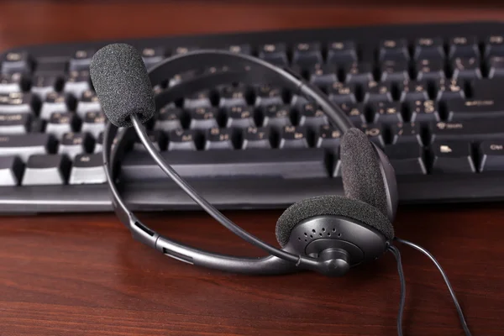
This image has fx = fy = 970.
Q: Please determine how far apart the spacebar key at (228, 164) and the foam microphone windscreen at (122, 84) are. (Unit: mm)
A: 78
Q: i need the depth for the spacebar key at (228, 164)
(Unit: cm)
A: 50.1
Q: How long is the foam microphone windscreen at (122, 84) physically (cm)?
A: 3.9
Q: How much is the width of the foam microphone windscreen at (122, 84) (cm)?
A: 2.5
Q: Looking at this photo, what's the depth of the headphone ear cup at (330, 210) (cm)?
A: 42.9
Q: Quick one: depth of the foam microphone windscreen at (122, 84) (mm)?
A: 452
